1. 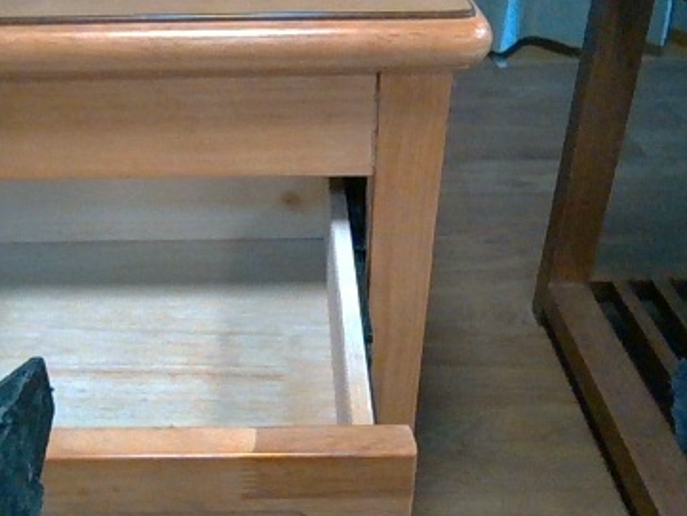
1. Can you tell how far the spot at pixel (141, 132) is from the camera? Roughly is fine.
39 cm.
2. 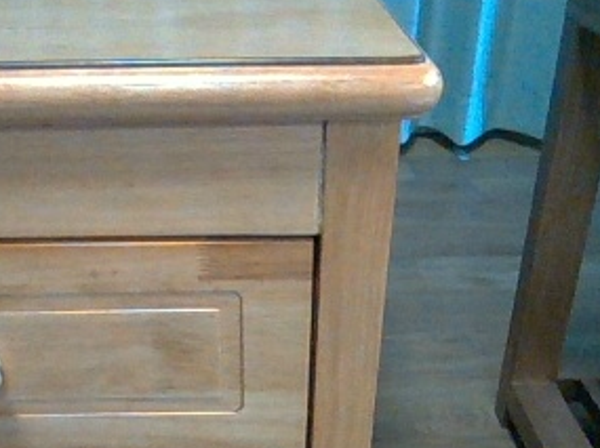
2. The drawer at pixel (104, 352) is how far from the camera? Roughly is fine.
46 cm.
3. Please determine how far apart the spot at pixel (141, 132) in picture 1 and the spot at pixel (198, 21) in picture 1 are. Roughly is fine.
7 cm.
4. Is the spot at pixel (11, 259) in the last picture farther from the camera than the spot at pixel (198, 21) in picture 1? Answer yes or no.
Yes.
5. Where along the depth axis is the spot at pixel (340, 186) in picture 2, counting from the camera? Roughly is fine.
43 cm.
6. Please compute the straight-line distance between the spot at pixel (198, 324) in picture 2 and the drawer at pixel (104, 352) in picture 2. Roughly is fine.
6 cm.
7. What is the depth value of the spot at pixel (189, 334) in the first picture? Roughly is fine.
46 cm.
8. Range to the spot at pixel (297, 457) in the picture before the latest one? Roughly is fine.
26 cm.
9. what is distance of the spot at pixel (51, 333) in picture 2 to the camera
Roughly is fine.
45 cm.
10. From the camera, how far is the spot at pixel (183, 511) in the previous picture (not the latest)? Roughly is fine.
28 cm.
